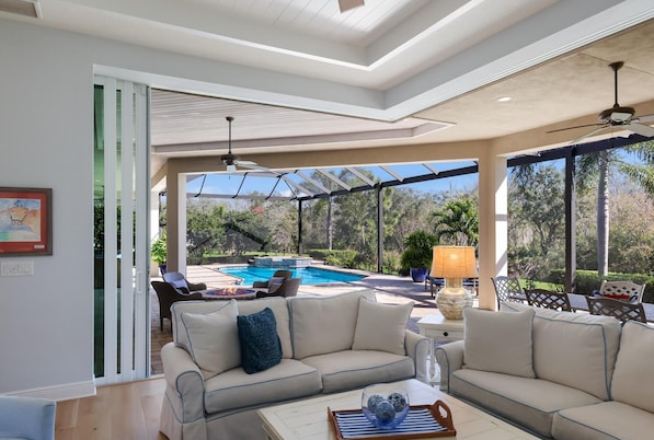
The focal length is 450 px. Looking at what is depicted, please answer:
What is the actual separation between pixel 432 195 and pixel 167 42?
9.42 m

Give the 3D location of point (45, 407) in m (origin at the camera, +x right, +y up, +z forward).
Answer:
(-1.31, -0.87, 2.12)

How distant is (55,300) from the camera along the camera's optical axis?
3643 mm

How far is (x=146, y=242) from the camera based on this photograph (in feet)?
13.7

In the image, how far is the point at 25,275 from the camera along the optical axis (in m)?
3.55

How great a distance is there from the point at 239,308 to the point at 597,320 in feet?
8.08

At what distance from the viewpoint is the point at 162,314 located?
6258 mm

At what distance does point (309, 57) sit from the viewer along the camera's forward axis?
13.6 ft

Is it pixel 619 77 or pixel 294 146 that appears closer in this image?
pixel 619 77

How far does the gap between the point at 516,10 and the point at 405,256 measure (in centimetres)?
875

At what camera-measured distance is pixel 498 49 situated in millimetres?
3701

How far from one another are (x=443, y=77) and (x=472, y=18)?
0.90 metres

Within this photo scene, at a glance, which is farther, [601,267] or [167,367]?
[601,267]

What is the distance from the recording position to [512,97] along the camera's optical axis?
524 centimetres

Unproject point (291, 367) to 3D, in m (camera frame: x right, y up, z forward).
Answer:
(-0.24, -1.03, 3.16)

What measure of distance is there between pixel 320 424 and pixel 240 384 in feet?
2.49

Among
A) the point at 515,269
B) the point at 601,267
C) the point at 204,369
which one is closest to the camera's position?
the point at 204,369

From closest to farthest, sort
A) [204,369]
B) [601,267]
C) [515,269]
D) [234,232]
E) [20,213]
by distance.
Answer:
[204,369], [20,213], [601,267], [515,269], [234,232]

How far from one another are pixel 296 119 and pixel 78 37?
316cm

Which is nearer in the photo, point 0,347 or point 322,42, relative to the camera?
point 0,347

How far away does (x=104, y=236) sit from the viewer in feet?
13.0

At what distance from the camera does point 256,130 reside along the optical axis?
24.1 feet

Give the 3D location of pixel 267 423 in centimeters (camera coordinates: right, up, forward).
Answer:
(-30, -104, 231)
